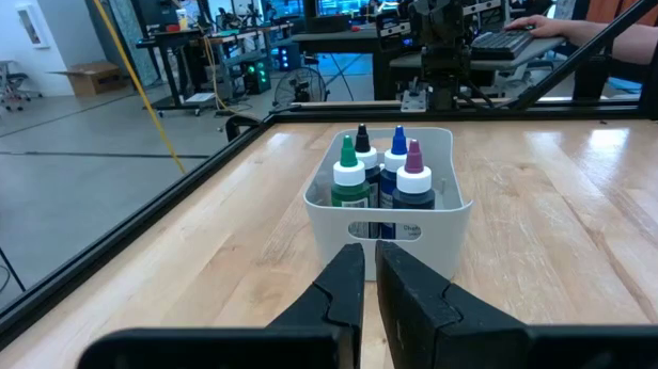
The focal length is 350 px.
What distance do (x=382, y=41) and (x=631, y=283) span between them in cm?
43.9

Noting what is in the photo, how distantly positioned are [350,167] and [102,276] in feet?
0.936

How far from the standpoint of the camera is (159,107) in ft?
13.590

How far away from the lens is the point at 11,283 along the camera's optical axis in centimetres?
168.2

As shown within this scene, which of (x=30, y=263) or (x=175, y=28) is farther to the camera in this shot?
(x=175, y=28)

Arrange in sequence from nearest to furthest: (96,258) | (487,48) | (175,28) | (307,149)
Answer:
(96,258) < (307,149) < (487,48) < (175,28)

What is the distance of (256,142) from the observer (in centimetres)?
69.3

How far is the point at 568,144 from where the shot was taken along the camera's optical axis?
1.819 ft

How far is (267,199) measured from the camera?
1.570ft

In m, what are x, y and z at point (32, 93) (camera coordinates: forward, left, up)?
(5.145, 4.382, 1.348)

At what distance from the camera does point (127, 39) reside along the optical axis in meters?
4.489

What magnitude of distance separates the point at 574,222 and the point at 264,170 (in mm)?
428

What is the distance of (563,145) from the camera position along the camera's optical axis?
1.811 ft

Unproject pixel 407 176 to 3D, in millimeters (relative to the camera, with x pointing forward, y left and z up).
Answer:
(280, -64, 6)

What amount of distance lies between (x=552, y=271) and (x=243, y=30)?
4.389 metres

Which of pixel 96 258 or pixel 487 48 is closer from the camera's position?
pixel 96 258

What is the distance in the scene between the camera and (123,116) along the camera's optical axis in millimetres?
4368

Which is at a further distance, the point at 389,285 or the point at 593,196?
the point at 593,196

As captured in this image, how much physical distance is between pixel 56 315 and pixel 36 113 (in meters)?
6.040

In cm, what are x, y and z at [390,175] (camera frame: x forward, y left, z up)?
(31.1, -5.5, 0.8)

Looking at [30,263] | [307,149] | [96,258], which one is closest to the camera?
[96,258]

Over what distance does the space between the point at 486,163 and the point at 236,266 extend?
38.7 cm

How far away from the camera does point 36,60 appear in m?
4.918
